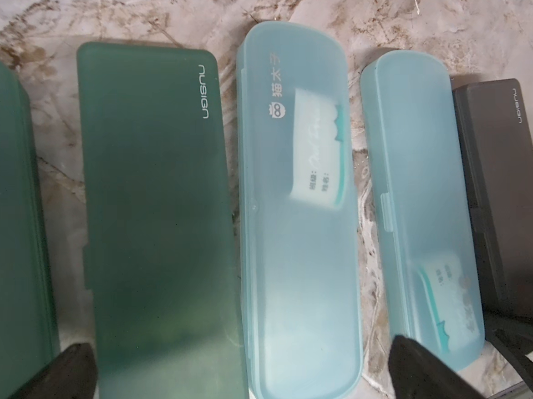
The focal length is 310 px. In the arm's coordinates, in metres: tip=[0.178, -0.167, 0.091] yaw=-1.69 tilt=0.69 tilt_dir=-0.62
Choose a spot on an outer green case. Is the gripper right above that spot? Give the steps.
Outer green case: pixel (161, 267)
Where the gripper would land: (200, 309)
Error right in the picture ≈ -0.018 m
Error up in the picture ≈ 0.019 m
Picture right, in the arm's axes = (cos(yaw), sin(yaw)) = (cos(-1.69), sin(-1.69)) = (-0.119, -0.993)
Picture up, in the arm's axes = (-sin(yaw), cos(yaw)) = (0.993, -0.119)
Move = error right * picture right + error up * picture up = -0.018 * (-0.119, -0.993) + 0.019 * (0.993, -0.119) = (0.021, 0.016) m
Goal = tip + move = (0.178, -0.167) + (0.021, 0.016) = (0.199, -0.151) m
Distance to move = sqrt(0.021^2 + 0.016^2) = 0.026 m
Lined up (within 0.02 m)? 0.026 >= 0.02, so no
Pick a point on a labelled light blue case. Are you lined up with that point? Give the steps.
Labelled light blue case: pixel (416, 165)
Where the gripper would land: (200, 309)
Error right in the picture ≈ 0.157 m
Error up in the picture ≈ 0.076 m
Picture right, in the arm's axes = (cos(yaw), sin(yaw)) = (cos(-1.69), sin(-1.69)) = (-0.119, -0.993)
Picture up, in the arm's axes = (-sin(yaw), cos(yaw)) = (0.993, -0.119)
Move = error right * picture right + error up * picture up = 0.157 * (-0.119, -0.993) + 0.076 * (0.993, -0.119) = (0.057, -0.165) m
Goal = tip + move = (0.178, -0.167) + (0.057, -0.165) = (0.235, -0.332) m
Distance to move = sqrt(0.057^2 + (-0.165)^2) = 0.175 m
Lined up (within 0.02 m)? 0.175 >= 0.02, so no
